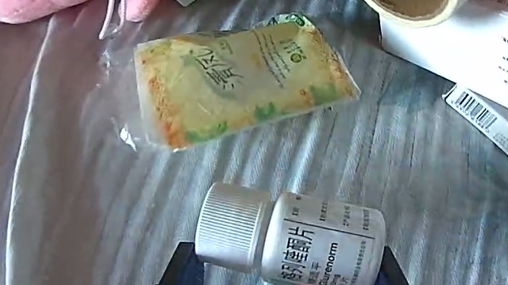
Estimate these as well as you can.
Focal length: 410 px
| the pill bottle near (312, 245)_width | 2.4 cm |
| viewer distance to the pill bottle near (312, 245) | 10.1 cm |
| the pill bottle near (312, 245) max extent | 4.9 cm |
